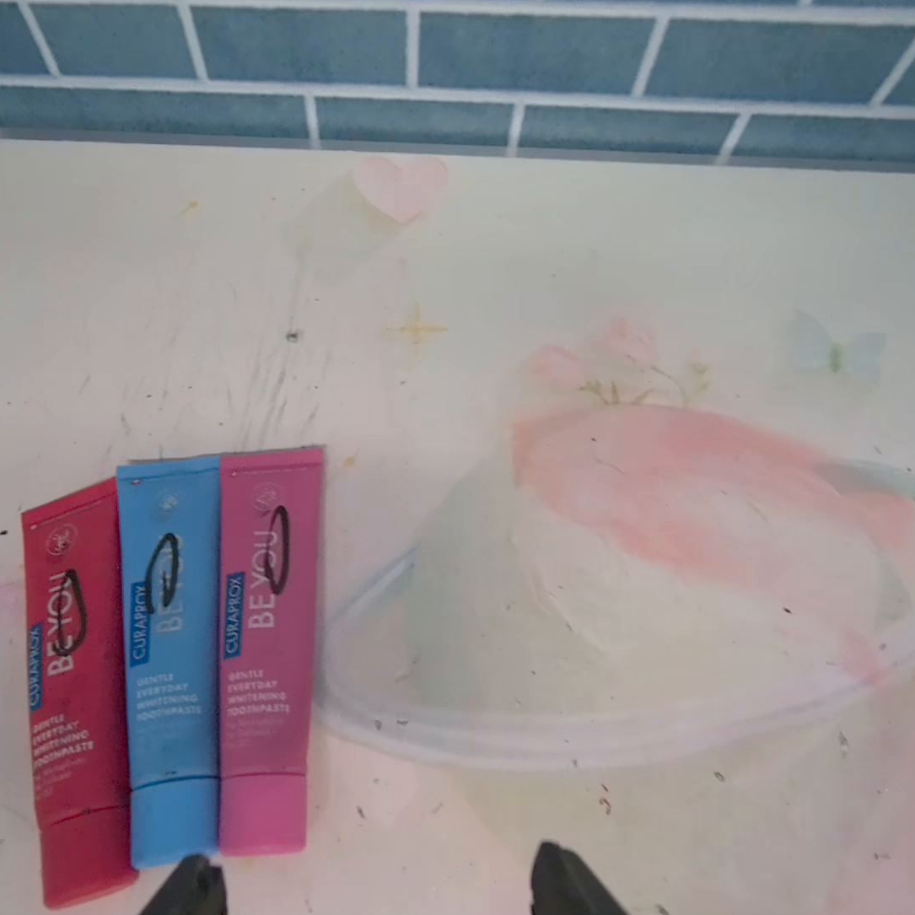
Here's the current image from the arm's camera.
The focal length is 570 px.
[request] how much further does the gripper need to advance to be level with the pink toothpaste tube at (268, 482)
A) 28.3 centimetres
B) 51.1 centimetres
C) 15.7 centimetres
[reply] C
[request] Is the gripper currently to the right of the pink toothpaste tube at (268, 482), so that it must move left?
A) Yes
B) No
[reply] A
